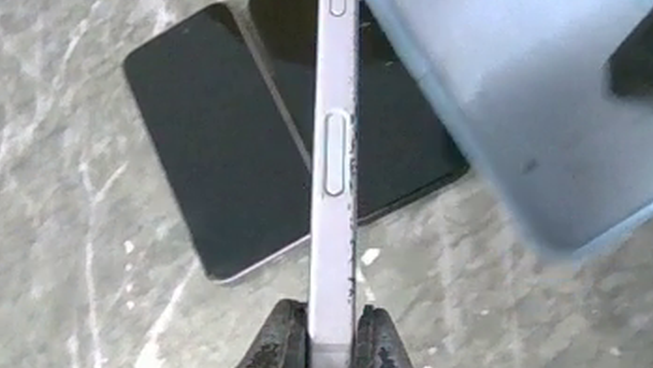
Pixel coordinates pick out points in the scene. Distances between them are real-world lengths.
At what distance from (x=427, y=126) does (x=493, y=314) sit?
95 millimetres

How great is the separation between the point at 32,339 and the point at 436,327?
0.210 metres

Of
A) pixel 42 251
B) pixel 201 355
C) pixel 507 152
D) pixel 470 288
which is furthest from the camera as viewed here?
pixel 42 251

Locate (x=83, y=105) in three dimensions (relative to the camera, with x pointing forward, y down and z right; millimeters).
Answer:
(462, -43, -135)

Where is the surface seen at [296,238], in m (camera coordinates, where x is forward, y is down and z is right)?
(0.388, 0.026, -0.014)

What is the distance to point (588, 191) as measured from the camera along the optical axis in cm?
26.1

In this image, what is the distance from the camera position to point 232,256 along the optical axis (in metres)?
0.395

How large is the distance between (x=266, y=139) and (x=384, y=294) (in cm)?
9.9

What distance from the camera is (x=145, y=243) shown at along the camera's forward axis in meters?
0.420

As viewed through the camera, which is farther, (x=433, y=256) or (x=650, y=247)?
(x=433, y=256)

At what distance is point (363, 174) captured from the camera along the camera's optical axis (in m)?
0.389

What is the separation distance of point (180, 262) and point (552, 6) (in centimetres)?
22.7

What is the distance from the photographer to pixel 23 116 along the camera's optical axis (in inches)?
18.55

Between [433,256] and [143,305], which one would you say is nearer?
[433,256]

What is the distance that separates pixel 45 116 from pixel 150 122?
7.4cm

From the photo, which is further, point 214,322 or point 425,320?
point 214,322

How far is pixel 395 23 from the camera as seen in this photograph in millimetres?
281

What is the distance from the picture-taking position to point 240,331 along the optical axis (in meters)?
0.388

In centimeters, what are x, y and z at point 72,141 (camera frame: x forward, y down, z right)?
(45.5, -2.3, -13.9)

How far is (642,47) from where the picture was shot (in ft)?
0.772

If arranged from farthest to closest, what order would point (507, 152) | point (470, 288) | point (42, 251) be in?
point (42, 251) → point (470, 288) → point (507, 152)

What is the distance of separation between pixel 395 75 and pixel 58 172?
0.632 feet

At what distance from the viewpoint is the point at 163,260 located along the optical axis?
1.357ft
